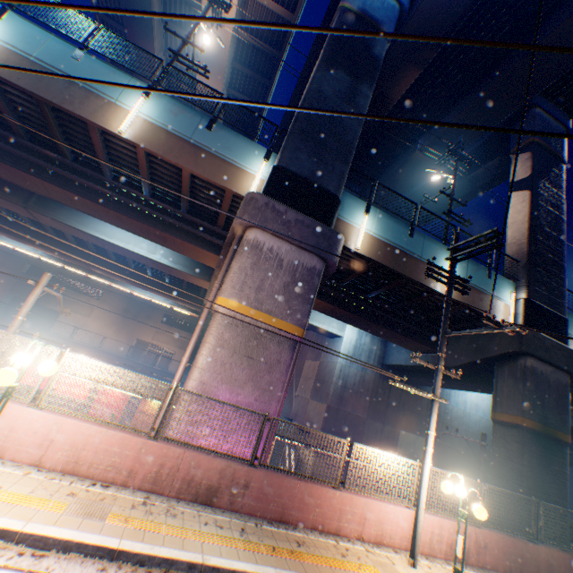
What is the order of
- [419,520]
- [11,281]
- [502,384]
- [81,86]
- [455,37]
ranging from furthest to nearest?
[11,281]
[455,37]
[502,384]
[81,86]
[419,520]

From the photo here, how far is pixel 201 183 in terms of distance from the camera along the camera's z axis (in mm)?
11820

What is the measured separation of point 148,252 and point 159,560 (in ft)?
54.0

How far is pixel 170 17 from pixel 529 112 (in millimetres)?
25517

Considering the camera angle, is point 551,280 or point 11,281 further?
point 11,281

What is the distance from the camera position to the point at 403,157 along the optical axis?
1022 inches

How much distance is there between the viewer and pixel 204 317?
9492 mm

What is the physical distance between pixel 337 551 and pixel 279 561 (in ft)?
6.39

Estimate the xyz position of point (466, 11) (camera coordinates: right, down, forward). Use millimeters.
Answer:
(9687, -14857, 15461)

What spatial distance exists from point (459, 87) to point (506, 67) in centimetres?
309

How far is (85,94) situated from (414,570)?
1745 centimetres

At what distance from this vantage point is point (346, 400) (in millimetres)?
20172

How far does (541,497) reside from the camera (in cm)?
1187

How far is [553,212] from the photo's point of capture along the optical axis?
1686 cm

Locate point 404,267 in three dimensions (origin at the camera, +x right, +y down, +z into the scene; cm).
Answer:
(540, -88, 1314)

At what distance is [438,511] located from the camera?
842 centimetres

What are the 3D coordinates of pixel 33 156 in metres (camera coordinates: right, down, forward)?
(-10.87, -5.60, 12.31)

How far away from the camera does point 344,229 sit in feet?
41.1

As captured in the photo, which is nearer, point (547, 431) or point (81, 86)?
point (81, 86)

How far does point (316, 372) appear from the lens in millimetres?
23000

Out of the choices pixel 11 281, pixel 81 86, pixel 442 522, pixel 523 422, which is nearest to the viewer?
pixel 442 522

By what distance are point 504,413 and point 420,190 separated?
20.6 meters

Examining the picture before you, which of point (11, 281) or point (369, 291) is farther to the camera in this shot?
point (11, 281)
